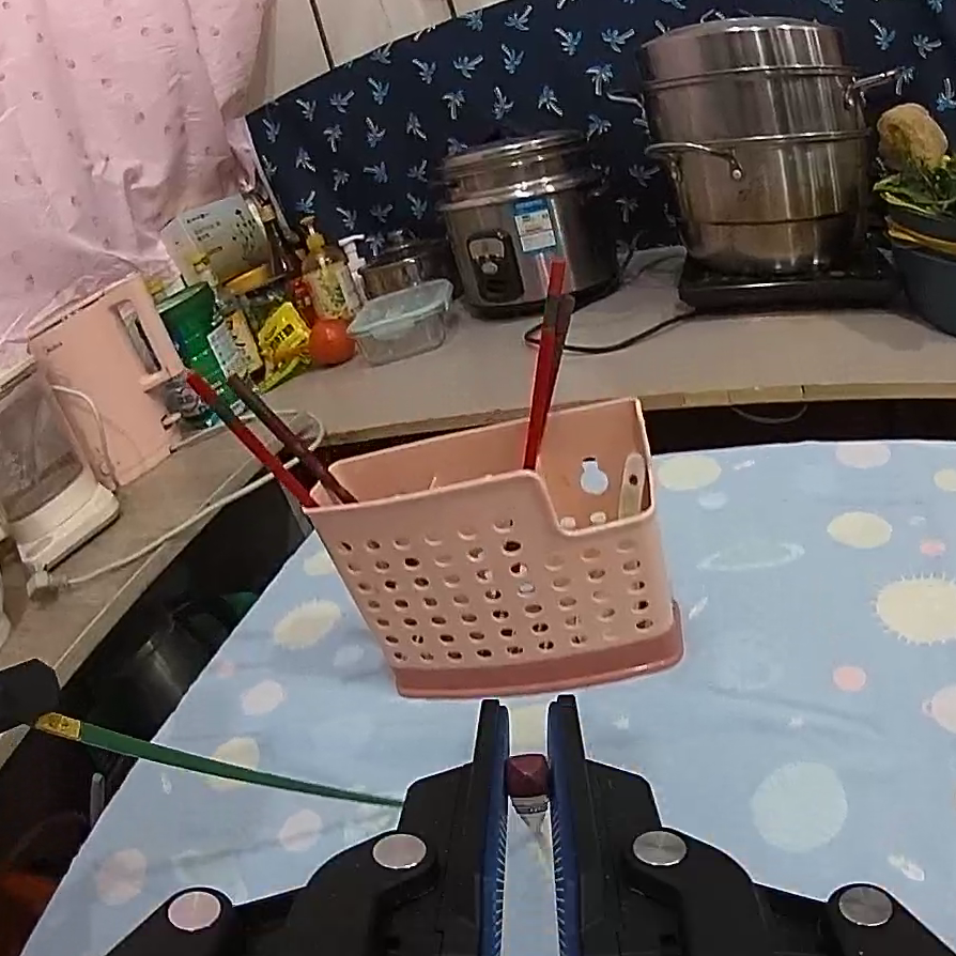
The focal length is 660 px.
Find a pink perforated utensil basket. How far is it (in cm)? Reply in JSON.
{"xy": [487, 575], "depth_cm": 35.6}
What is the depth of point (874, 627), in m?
0.36
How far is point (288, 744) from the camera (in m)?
0.41
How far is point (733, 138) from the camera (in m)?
0.62
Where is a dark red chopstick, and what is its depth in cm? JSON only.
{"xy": [273, 464], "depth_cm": 33.0}
